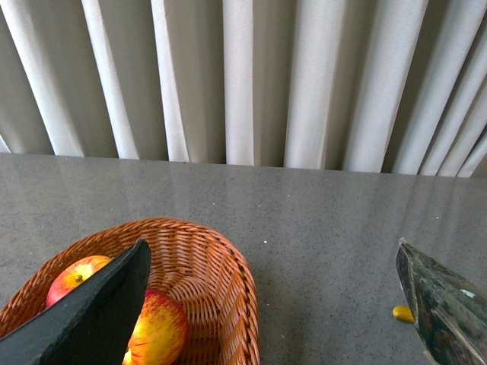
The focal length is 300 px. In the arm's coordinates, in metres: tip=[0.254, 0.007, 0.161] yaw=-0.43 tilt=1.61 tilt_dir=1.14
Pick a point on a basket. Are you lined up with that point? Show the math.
Basket: at (198, 268)
Spot straight below the gripper: below the image
Gap right in the image ≈ -0.058 m
Gap up in the image ≈ 0.213 m
Image right, in the arm's axes = (cos(yaw), sin(yaw)) = (cos(-0.43), sin(-0.43)) = (0.909, -0.417)
Image up, in the arm's axes = (-sin(yaw), cos(yaw)) = (0.417, 0.909)
Move = gap right · image right + gap up · image up = -0.058 · (0.909, -0.417) + 0.213 · (0.417, 0.909) = (0.036, 0.218) m
Goal = tip + move = (0.254, 0.007) + (0.036, 0.218) = (0.290, 0.225) m
Distance to move = √(0.036² + 0.218²) = 0.221 m
Lined up (within 0.02 m)? 0.221 ≥ 0.02, so no
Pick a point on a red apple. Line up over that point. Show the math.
Red apple: at (88, 265)
Spot straight below the gripper: below the image
Gap right in the image ≈ -0.167 m
Gap up in the image ≈ 0.162 m
Image right, in the arm's axes = (cos(yaw), sin(yaw)) = (cos(-0.43), sin(-0.43)) = (0.909, -0.417)
Image up, in the arm's axes = (-sin(yaw), cos(yaw)) = (0.417, 0.909)
Move = gap right · image right + gap up · image up = -0.167 · (0.909, -0.417) + 0.162 · (0.417, 0.909) = (-0.084, 0.217) m
Goal = tip + move = (0.254, 0.007) + (-0.084, 0.217) = (0.170, 0.224) m
Distance to move = √((-0.084)² + 0.217²) = 0.233 m
Lined up already (within 0.02 m)? 0.233 ≥ 0.02, so no
